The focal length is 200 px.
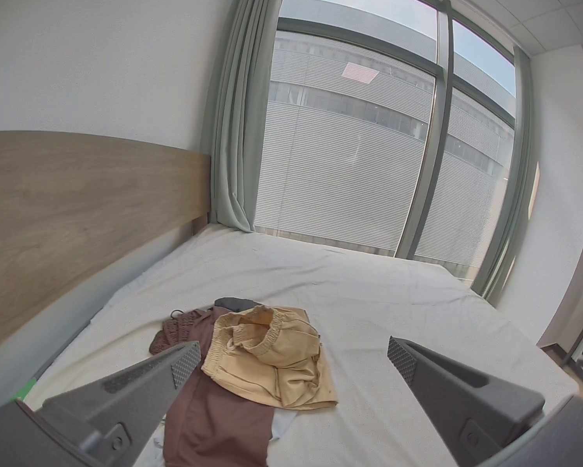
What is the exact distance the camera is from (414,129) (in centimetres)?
140.2

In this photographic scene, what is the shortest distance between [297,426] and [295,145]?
1.525 metres

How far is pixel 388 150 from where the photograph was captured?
1450 millimetres

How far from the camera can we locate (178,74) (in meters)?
0.724

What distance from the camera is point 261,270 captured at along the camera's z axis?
897mm

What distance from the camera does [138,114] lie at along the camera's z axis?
55.4 centimetres

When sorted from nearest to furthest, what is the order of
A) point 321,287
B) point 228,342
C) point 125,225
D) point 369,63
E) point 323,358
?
1. point 228,342
2. point 323,358
3. point 125,225
4. point 321,287
5. point 369,63

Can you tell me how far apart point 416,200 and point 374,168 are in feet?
1.502

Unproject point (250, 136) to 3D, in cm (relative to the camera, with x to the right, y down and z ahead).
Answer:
(-26.2, -62.3, 121.1)

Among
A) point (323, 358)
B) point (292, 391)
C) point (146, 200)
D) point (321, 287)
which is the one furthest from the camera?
point (321, 287)

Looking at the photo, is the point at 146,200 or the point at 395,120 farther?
the point at 395,120

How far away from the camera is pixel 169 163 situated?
0.806 metres

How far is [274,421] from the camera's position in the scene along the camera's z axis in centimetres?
29.6

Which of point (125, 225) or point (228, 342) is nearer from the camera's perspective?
point (228, 342)

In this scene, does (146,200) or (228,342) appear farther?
(146,200)

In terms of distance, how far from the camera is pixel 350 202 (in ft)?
5.079

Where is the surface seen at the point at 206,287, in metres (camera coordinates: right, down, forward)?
(-0.304, 0.191, 0.678)

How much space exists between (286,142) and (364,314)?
1.248 metres

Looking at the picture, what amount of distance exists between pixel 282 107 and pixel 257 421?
1655mm

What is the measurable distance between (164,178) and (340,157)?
3.910ft

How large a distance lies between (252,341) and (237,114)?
124.7cm

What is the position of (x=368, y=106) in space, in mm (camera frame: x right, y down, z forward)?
(588, -979, 1356)

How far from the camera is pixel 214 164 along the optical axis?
1.231 meters
